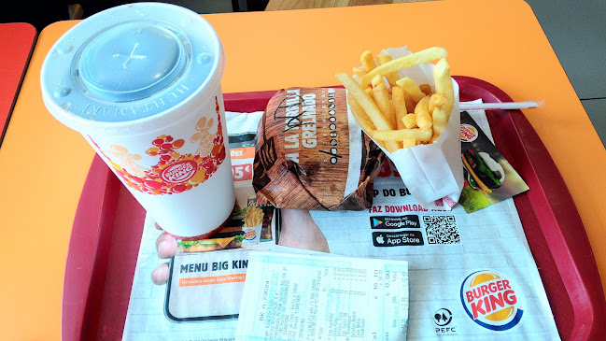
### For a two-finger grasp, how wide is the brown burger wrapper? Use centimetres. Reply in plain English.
11.3 cm, roughly.

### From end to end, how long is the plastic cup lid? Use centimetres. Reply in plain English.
11.1 cm, roughly.

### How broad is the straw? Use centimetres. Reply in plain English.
Something like 0.6 cm.

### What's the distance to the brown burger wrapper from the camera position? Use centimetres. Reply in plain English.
Somewhere near 45.9 cm.

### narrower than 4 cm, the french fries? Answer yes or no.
no

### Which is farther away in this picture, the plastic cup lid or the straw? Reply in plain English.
That's the straw.

